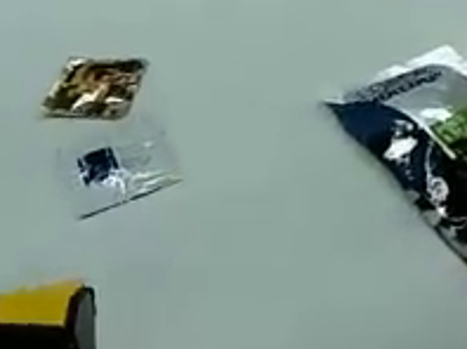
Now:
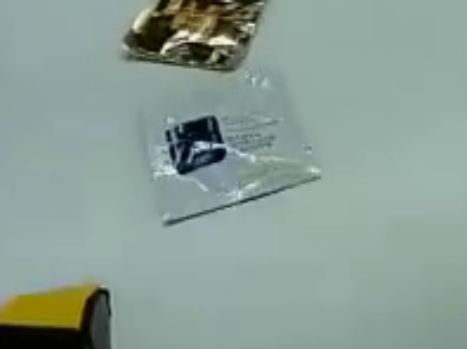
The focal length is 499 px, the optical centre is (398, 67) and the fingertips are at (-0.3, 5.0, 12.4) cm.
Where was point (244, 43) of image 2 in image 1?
[129, 99]
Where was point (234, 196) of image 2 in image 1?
[126, 196]
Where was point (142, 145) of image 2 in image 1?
[58, 173]
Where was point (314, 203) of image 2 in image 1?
[181, 196]
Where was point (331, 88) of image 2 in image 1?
[192, 123]
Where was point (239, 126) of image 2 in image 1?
[128, 151]
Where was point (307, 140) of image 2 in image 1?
[176, 156]
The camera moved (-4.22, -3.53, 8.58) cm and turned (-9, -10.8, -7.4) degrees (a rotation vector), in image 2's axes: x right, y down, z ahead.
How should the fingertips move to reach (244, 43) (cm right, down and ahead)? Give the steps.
Same point in image 1: (129, 99)
Lens distortion: noticeable, but triangulation still works here
Corrected for the turn = (129, 99) rotated by (9, 10.8, 7.4) degrees = (242, -6)
Shift in y = -6 − 43 = -49 px
Pixels from centre = -6 − 67 = -73 px
Depth = (focal length × move down − pixels from centre × move ahead) / shift = (499 × (-3.53) − (-73) × 8.58) / (-49) = (-1761.47 − (-626.34)) / (-49) = -1135.13 / (-49) = 23.2 cm
Right of the camera ≈ -7.4 cm
Down from the camera ≈ -1.1 cm
From the fingertips = (right, down, depth) − fingertips = (-7.4, -1.1, 23.2) − (-0.3, 5.0, 12.4) = (-7.1, -6.1, 10.8) cm
Between the fingers? no
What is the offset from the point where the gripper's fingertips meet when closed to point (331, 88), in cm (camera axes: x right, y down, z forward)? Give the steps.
Same point in image 1: (192, 123)
Lens distortion: noticeable, but triangulation still works here
Corrected for the turn = (192, 123) rotated by (9, 10.8, 7.4) degrees = (295, 24)
Shift in y = 24 − 88 = -64 px
Pixels from centre = 24 − 67 = -43 px
Depth = (focal length × move down − pixels from centre × move ahead) / shift = (499 × (-3.53) − (-43) × 8.58) / (-64) = (-1761.47 − (-368.94)) / (-64) = -1392.53 / (-64) = 21.8 cm
Right of the camera = (x − centre x) × depth / focal length = (331 − 398) × 21.8 / 499 = -2.9 cm
Down from the camera = (y − centre y) × depth / focal length = (88 − 67) × 21.8 / 499 = 0.9 cm
From the fingertips = (right, down, depth) − fingertips = (-2.9, 0.9, 21.8) − (-0.3, 5.0, 12.4) = (-2.6, -4.1, 9.4) cm
Between the fingers? no
